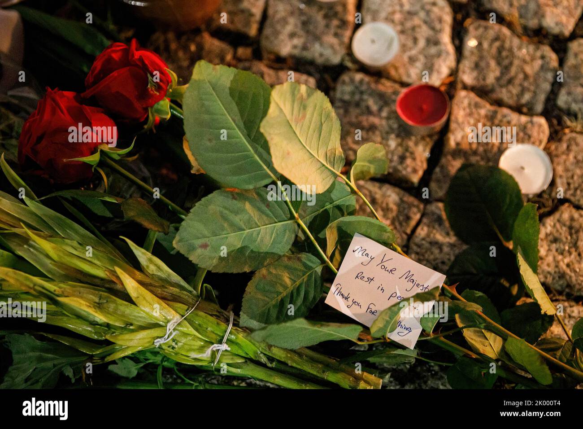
How far does the grey paving stone at pixel (483,149) lie from the point of view of this shot? [cm] Return JSON.
Answer: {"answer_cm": 45}
How far into the scene is the red tea light candle at pixel (423,108), counting from the camera? [cm] Return JSON.
Answer: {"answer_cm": 45}
Camera distance of the white tea light candle at pixel (528,167)? [cm] Return JSON.
Answer: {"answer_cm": 43}
Compute the depth of point (271,61) in camera coordinates. [cm] Return JSON.
Answer: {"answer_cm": 48}
In this image, is point (306,9) over 30 centimetres away from the camera? Return JSON.
Answer: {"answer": true}
how far away is point (510,55) from the camera in this shot
[cm] Return JSON.
Answer: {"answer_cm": 47}
How far does point (400,142) lie from the point of view of this shot? [cm] Return JSON.
Answer: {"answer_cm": 45}
